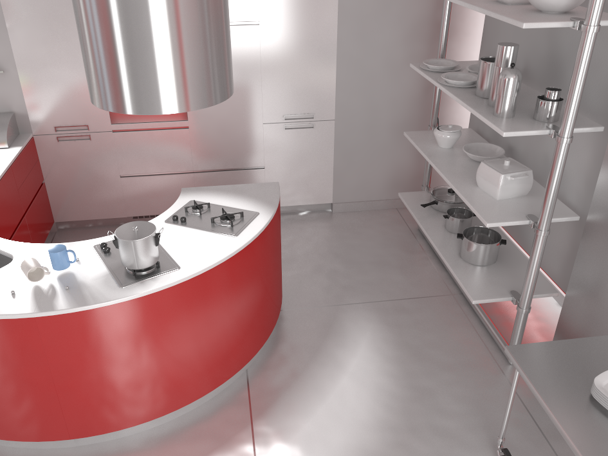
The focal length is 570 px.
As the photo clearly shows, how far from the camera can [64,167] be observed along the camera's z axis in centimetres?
461

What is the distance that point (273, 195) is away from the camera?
346 cm

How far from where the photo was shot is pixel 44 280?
266 cm

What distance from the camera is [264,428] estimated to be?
3007 millimetres

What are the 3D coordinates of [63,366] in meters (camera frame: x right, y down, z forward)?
(-1.10, 0.64, 2.60)

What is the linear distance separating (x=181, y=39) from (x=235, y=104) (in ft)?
7.66

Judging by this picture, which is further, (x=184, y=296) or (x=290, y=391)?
(x=290, y=391)

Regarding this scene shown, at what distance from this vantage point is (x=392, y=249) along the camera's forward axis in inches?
181

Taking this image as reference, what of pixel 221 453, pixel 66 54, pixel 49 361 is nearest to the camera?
pixel 49 361

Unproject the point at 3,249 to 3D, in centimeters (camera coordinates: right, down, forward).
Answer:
(-154, 11, 290)

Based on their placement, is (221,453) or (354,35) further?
(354,35)

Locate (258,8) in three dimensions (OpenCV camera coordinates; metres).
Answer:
(-0.34, -1.63, 4.25)

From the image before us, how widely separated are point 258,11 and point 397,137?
1.57 m

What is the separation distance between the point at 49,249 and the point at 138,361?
0.68 meters

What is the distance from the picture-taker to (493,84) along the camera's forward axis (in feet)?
10.3

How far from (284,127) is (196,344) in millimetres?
2349

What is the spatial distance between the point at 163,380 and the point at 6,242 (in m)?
1.10

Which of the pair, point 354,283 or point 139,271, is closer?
point 139,271

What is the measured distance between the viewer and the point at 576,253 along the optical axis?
3265 mm

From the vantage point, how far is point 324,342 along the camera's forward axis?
3611mm

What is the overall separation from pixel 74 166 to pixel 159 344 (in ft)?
8.00

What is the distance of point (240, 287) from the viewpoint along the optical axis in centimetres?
302

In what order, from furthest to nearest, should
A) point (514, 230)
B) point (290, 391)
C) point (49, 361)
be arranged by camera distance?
point (514, 230)
point (290, 391)
point (49, 361)
